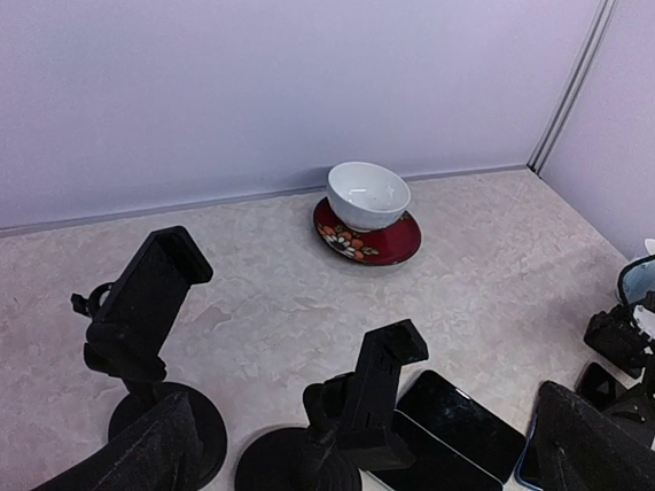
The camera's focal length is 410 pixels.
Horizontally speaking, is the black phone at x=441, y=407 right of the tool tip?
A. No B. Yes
B
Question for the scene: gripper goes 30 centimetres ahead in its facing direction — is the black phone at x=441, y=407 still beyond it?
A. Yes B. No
B
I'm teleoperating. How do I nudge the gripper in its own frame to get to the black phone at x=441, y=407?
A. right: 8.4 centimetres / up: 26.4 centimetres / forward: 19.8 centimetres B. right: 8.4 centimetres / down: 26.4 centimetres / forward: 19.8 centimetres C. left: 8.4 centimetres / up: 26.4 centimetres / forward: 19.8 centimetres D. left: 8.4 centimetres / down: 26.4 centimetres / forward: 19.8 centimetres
B
